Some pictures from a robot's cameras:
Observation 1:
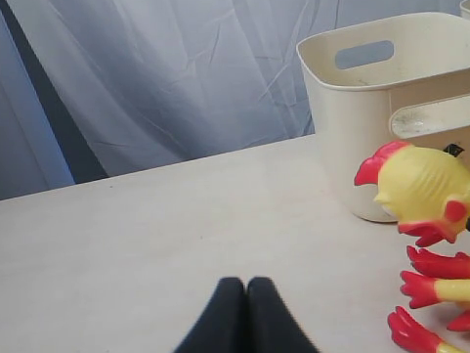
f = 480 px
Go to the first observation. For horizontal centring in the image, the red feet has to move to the left.
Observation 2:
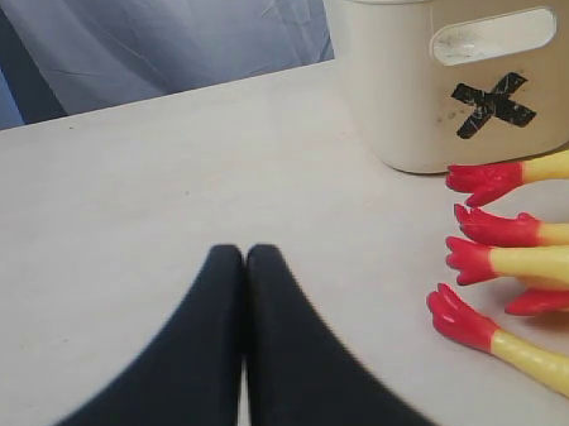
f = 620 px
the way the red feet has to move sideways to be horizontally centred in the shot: left.
